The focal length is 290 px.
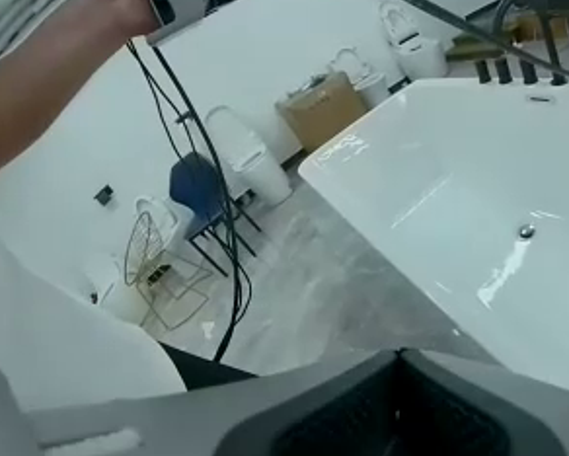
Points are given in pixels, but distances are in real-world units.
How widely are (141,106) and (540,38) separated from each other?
413.0cm

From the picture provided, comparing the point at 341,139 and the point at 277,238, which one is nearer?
the point at 341,139

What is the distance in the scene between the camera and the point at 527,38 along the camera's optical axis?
202.9 centimetres

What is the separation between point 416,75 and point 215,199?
2492mm

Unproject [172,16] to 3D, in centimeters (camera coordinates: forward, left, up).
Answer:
(24.6, 11.6, 18.4)

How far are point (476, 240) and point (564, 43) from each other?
2582mm

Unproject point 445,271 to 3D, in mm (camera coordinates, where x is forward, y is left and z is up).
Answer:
(961, -571, -172)

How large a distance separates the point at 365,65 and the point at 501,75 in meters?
2.432

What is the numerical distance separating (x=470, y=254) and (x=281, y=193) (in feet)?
6.495

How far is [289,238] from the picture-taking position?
7.147 feet

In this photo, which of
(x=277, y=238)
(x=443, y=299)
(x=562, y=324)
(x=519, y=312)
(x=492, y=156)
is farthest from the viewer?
(x=277, y=238)

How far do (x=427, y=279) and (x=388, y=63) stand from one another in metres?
3.422

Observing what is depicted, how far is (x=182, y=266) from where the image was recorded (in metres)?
2.838

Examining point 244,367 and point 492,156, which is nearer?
point 492,156

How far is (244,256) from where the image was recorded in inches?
96.54

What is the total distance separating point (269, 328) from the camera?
1.632 metres

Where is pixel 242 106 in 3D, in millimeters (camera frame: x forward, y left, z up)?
(3057, 482, 1232)

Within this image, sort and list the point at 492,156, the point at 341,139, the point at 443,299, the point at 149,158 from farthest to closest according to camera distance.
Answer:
the point at 149,158
the point at 341,139
the point at 492,156
the point at 443,299

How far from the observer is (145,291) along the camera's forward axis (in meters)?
3.241

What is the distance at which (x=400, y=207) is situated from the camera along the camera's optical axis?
1307mm

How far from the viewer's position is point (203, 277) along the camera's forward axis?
2.668 meters

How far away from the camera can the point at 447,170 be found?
1.251 meters

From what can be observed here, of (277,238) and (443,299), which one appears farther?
(277,238)
